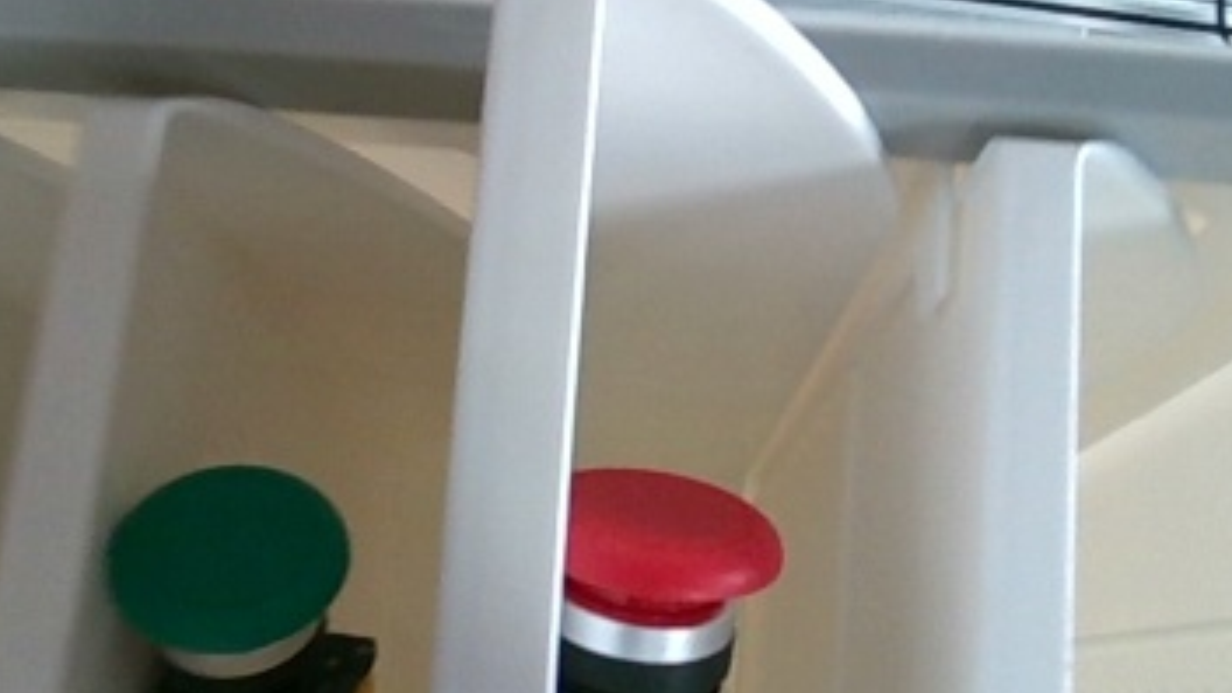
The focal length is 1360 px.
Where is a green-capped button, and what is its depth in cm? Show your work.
Pixel: (229, 561)
Opposite edges: (227, 467), (227, 652)
Apparent size = 652 - 467 = 185 px
Real size ≈ 3.1 cm
Depth = focal length * real size / apparent size = 1360 * 3.1 / 185 = 22.8 cm
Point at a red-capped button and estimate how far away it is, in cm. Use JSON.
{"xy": [663, 544], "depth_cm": 18.3}
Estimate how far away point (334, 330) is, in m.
0.289
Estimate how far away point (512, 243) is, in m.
0.141
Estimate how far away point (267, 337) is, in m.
0.266
